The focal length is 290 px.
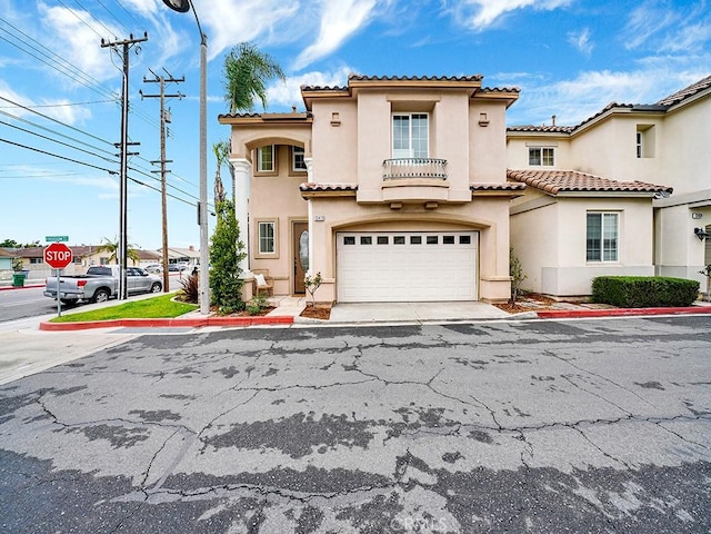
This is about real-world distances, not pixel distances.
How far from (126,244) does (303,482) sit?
48.7ft

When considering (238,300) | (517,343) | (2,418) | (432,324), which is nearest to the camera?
(2,418)

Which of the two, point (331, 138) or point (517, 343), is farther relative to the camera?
point (331, 138)

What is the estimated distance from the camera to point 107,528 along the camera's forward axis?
6.64 ft

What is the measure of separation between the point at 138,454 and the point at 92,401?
1831mm

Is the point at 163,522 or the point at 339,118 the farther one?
the point at 339,118

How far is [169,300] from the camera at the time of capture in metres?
11.6

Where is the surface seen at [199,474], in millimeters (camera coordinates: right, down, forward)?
(-1351, 1794, 2551)

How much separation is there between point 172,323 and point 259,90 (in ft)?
36.7

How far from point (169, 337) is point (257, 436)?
5.26m

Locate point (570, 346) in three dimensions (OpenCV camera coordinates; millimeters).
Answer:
(4347, 1606, 5957)

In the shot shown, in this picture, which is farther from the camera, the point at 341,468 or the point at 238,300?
the point at 238,300

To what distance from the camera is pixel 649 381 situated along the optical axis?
4312mm

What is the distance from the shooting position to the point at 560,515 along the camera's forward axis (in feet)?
6.86

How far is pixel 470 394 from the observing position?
396cm

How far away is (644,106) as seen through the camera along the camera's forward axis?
12375 millimetres

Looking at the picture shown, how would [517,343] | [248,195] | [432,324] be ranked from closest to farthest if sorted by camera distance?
[517,343] → [432,324] → [248,195]

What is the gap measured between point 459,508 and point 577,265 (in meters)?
11.6

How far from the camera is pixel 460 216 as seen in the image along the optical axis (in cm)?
1026

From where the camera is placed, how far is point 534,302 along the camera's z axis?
1039 centimetres

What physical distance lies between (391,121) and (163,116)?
13.8 m

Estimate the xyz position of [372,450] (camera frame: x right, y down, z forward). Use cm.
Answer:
(17, 176, 284)

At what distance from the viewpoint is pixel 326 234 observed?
33.0ft
